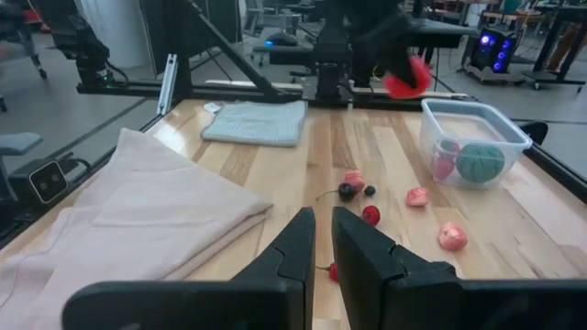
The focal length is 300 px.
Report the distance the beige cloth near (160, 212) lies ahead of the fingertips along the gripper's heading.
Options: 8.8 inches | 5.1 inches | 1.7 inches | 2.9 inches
8.8 inches
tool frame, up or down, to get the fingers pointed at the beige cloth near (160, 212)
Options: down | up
down
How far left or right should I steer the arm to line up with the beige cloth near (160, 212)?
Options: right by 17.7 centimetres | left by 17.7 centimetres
left by 17.7 centimetres
